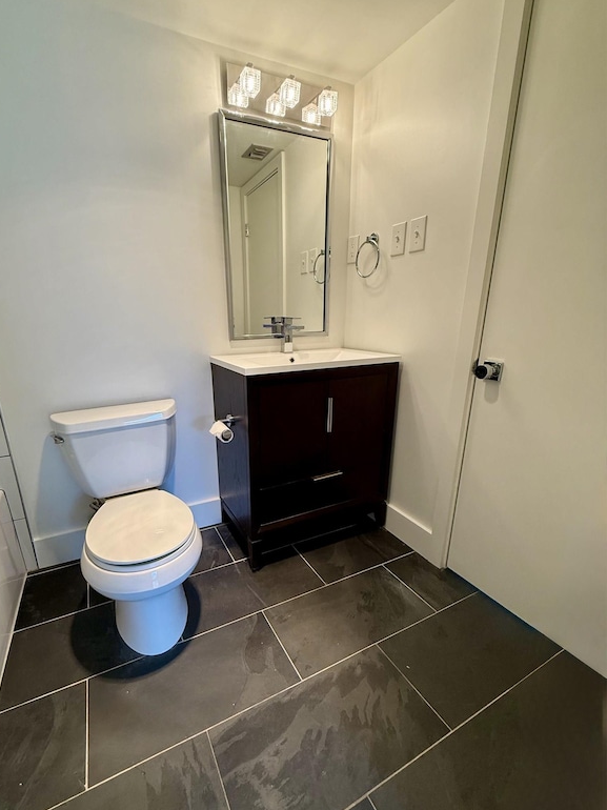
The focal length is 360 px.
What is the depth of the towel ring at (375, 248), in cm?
165.9
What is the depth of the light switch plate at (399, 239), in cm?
151.8
